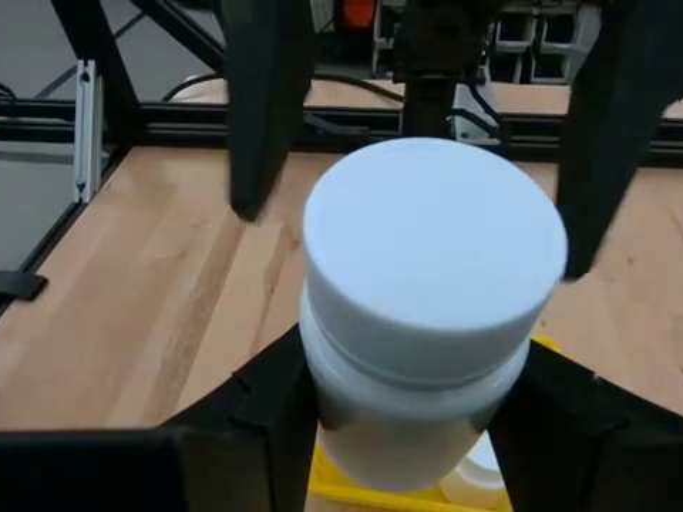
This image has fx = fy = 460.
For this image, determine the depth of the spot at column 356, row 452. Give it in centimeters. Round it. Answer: 9 cm
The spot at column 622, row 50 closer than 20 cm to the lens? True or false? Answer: True
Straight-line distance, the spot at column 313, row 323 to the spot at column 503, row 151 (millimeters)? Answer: 482 mm
